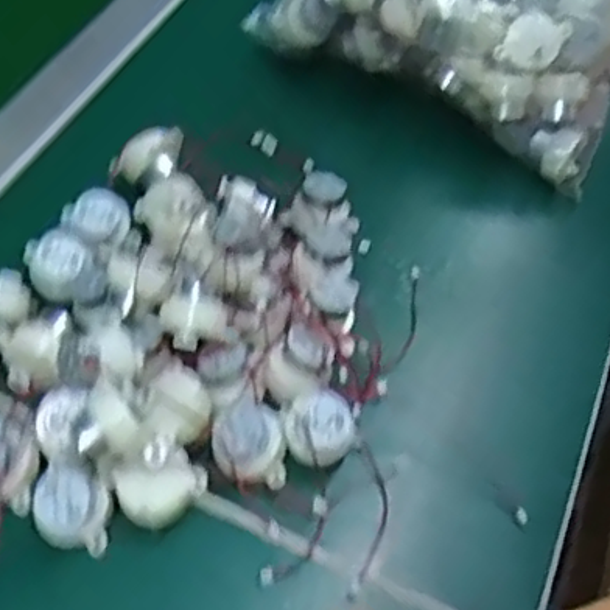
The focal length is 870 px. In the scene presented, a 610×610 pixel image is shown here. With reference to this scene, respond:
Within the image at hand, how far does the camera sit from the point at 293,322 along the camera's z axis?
0.425m

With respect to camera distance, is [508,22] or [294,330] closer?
[294,330]

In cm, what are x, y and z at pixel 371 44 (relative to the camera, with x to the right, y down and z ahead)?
(4.1, -16.0, 52.6)

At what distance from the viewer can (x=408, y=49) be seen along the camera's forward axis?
0.515 meters

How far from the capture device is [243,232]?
1.400ft

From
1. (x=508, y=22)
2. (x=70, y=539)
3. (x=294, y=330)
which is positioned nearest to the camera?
(x=70, y=539)

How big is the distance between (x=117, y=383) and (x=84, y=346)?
0.025 metres

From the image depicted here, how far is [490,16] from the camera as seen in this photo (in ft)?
1.630

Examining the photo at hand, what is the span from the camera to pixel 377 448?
418mm

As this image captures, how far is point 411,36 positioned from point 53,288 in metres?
0.253

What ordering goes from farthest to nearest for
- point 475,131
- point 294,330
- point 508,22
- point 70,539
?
point 475,131 > point 508,22 > point 294,330 > point 70,539

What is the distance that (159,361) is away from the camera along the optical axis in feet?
1.348

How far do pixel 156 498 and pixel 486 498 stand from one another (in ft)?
0.511

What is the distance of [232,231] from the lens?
0.425 meters

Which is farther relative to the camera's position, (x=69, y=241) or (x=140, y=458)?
(x=69, y=241)

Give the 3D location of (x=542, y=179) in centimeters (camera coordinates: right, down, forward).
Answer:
(14.7, -7.8, 53.5)

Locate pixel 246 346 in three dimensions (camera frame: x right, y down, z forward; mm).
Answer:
(-29, 20, 427)

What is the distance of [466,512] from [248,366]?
122mm

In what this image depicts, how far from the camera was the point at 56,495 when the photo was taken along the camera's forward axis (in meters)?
0.362

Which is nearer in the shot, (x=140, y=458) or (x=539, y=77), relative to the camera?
(x=140, y=458)

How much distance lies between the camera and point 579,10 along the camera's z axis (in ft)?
1.693

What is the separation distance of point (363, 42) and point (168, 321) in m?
0.235

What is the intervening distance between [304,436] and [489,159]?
0.253 m
